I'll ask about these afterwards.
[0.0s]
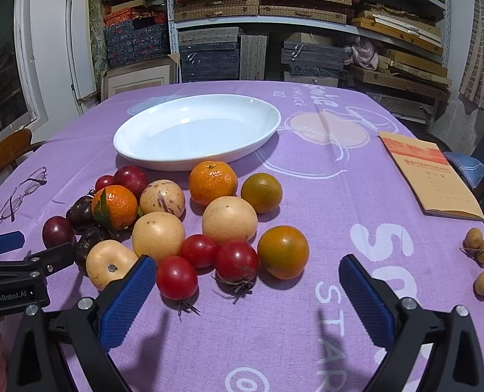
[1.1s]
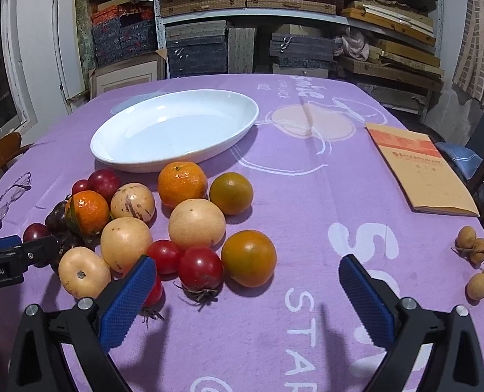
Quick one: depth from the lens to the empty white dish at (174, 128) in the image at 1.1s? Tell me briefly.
About 33.4 cm from the camera.
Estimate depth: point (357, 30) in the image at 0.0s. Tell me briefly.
93.0 cm from the camera.
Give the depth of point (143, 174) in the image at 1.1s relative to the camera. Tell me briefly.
Depth: 25.4 cm.
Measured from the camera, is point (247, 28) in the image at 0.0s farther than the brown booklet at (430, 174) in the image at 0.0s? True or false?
true
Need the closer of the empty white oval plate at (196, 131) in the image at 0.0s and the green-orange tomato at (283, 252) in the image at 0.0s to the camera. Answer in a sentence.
The green-orange tomato is closer.
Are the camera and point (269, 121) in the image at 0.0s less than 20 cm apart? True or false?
false
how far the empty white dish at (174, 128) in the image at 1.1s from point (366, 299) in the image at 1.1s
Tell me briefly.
Somewhere around 34.1 cm.
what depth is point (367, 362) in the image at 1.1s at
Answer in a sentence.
Point (367, 362) in the image at 1.1s sits about 9.9 cm away.
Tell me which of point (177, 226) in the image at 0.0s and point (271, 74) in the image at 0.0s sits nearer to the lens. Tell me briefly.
Should be point (177, 226) in the image at 0.0s.
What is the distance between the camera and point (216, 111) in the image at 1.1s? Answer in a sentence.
I'd estimate 36.8 cm.
